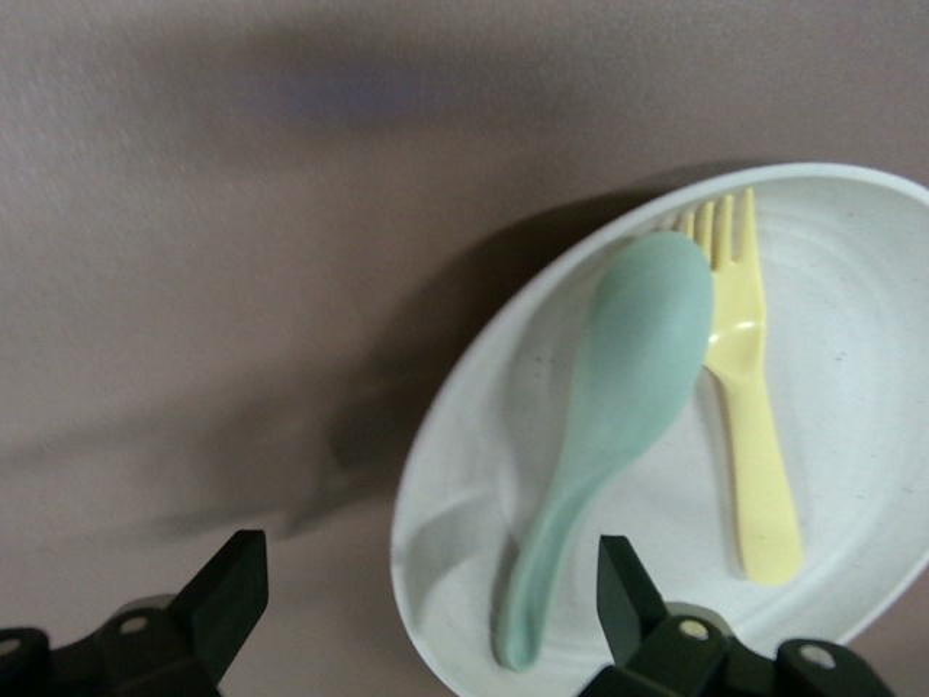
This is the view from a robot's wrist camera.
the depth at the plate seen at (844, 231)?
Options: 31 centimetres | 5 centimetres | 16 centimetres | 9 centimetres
16 centimetres
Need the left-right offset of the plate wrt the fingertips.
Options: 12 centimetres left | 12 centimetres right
12 centimetres right
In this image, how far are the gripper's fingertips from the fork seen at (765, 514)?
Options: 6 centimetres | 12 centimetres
12 centimetres
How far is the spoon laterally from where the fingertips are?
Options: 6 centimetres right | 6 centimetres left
6 centimetres right
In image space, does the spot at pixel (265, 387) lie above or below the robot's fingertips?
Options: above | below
above
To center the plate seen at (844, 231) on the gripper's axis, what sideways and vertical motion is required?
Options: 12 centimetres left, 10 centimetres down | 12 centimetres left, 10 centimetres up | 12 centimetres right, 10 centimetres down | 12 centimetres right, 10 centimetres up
12 centimetres right, 10 centimetres up
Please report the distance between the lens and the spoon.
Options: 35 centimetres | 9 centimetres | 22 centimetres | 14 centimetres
14 centimetres
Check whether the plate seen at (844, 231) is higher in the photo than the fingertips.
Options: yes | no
yes
